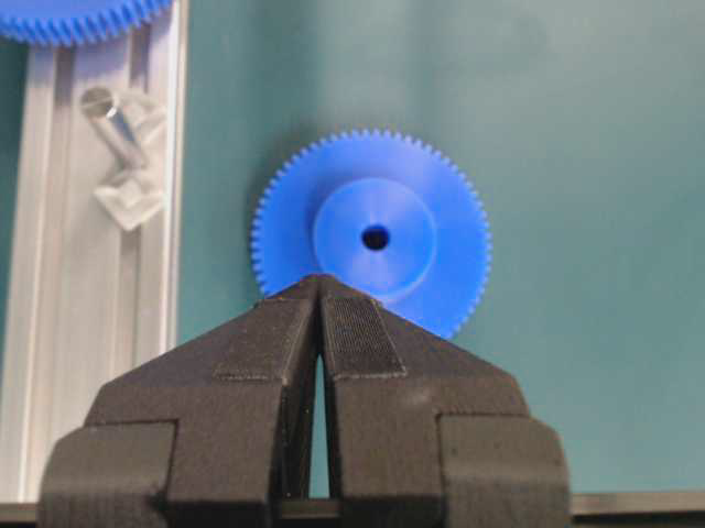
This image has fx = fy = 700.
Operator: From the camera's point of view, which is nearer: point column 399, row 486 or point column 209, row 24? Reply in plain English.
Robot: Point column 399, row 486 is nearer.
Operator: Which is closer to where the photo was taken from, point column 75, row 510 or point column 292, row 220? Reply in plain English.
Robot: Point column 75, row 510.
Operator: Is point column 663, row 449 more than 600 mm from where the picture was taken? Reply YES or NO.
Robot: NO
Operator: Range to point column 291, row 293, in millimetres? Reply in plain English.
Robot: Maybe 148 mm.
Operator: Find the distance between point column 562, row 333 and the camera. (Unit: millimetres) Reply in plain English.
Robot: It's about 318 mm away.
